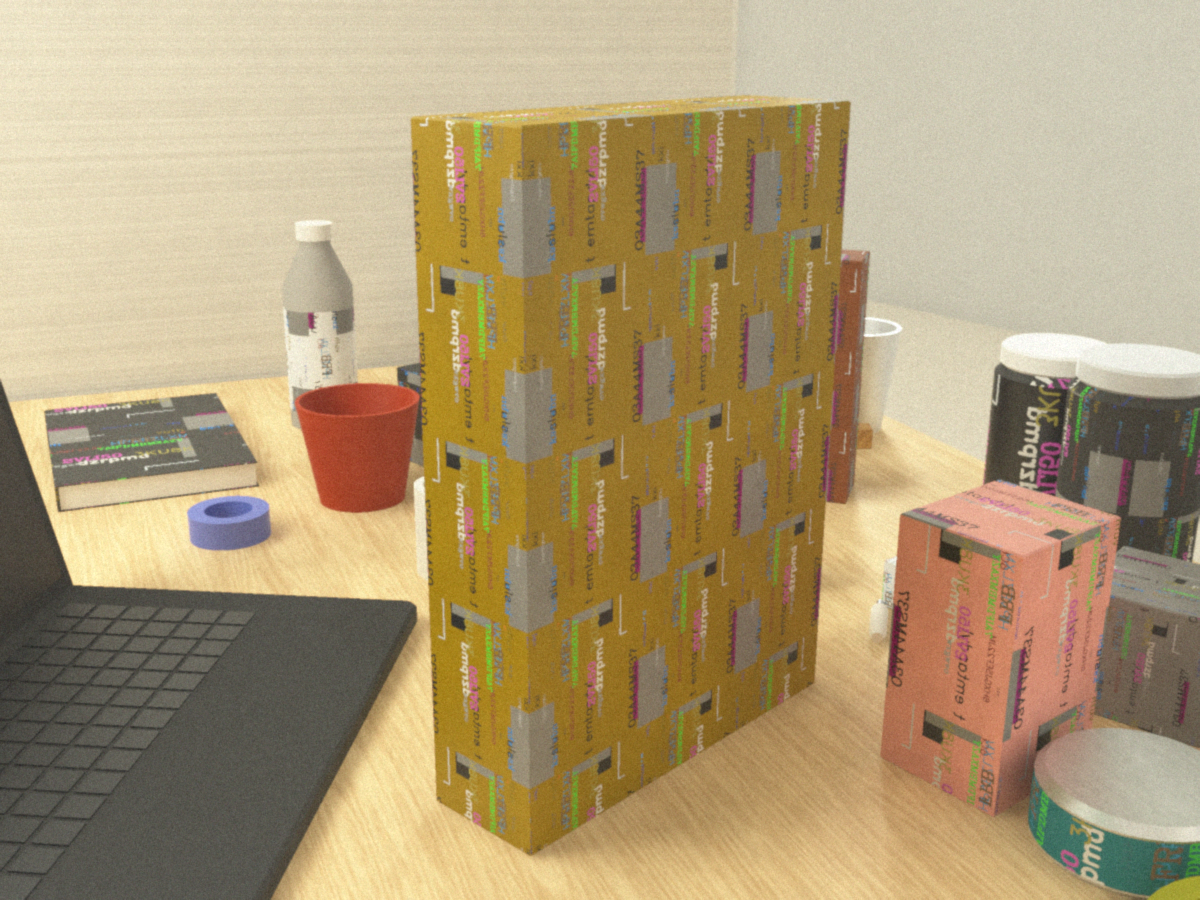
Camera distance of the book at column 145, row 451? Measure in cm.
Roughly 101.5 centimetres.
the depth at the bottle at column 318, row 315? Measure in cm.
Roughly 110.0 centimetres.
If you measured straight from the spot at column 634, row 791 to the book at column 145, row 451 with a ruler, what would you get? Measure in cm.
Roughly 56.7 centimetres.
From the cup at column 359, row 445, how far is the bottle at column 318, row 315? Measure in cm.
Roughly 21.8 centimetres.
Estimate depth: the spot at column 325, row 591. Measure in cm.
Roughly 81.9 centimetres.
